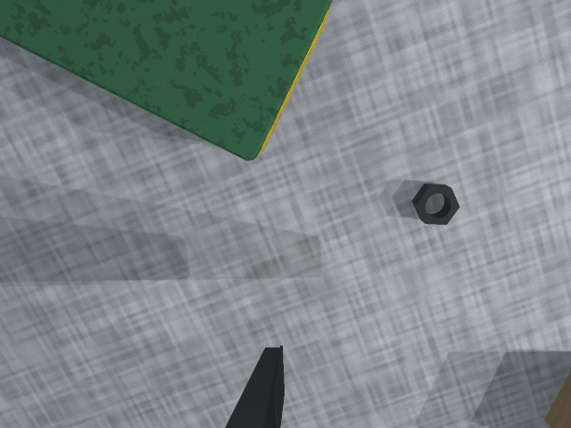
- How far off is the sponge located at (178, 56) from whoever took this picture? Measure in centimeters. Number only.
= 13.6
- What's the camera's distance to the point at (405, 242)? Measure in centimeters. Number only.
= 18.3
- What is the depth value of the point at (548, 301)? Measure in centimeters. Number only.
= 18.6
